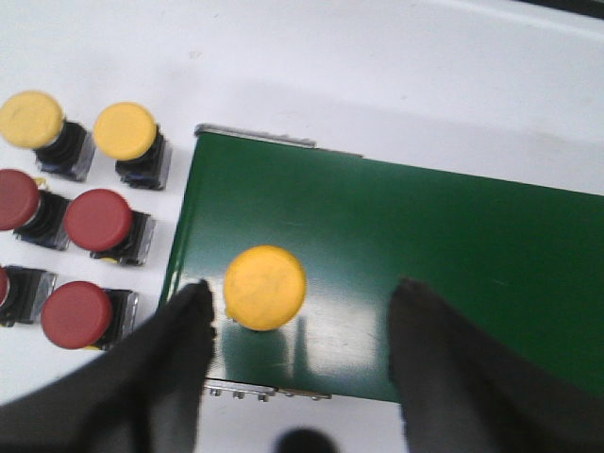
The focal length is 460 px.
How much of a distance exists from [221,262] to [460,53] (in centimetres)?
28.7

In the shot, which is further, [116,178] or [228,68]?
[228,68]

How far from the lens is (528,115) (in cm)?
40.4

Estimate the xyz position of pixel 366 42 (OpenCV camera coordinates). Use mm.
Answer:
(56, -143, 410)

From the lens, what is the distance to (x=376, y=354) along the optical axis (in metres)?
0.279

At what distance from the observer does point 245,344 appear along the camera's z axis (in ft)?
0.900

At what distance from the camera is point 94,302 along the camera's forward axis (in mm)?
268

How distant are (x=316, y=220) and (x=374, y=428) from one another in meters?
0.161

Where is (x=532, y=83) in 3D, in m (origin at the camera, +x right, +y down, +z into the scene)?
(0.203, -0.108, 0.413)

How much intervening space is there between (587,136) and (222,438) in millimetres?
383

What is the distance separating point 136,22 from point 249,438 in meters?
0.342

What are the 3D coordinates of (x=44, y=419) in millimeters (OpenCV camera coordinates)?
(-34, 28, 62)

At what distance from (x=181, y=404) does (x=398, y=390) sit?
0.048 meters

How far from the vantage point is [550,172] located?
0.392 metres

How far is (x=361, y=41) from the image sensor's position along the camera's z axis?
16.14 inches

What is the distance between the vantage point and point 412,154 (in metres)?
0.388

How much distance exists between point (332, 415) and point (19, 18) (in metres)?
0.404

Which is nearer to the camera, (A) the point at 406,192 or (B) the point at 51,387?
(B) the point at 51,387

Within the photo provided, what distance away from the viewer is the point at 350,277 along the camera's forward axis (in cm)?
28.9

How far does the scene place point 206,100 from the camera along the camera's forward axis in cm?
38.5

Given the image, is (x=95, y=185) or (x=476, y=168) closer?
(x=95, y=185)

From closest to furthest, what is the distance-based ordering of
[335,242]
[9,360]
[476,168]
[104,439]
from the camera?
[104,439] < [335,242] < [9,360] < [476,168]

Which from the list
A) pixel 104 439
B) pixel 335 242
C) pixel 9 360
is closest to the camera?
pixel 104 439
